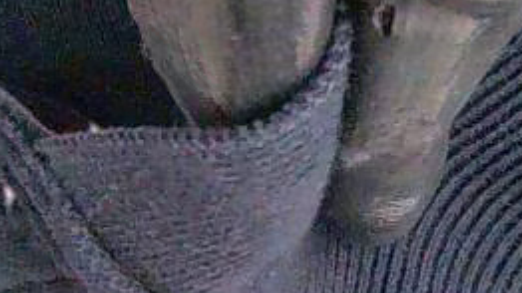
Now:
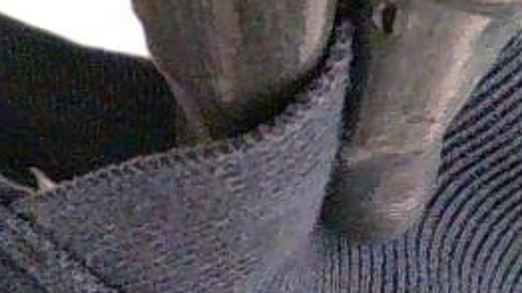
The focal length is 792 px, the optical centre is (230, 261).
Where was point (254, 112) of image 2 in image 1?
on the gripper
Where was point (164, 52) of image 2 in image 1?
on the gripper
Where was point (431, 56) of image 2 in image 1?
on the gripper
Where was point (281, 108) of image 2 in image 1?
on the gripper
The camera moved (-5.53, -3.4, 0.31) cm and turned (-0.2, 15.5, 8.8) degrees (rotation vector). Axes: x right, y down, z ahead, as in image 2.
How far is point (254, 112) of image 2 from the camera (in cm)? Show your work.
Same point in image 1: it moves with the camera, so can't triangulate
Estimated depth ≈ 6.7 cm
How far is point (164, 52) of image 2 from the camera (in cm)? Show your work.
Same point in image 1: it moves with the camera, so can't triangulate
Estimated depth ≈ 6.4 cm
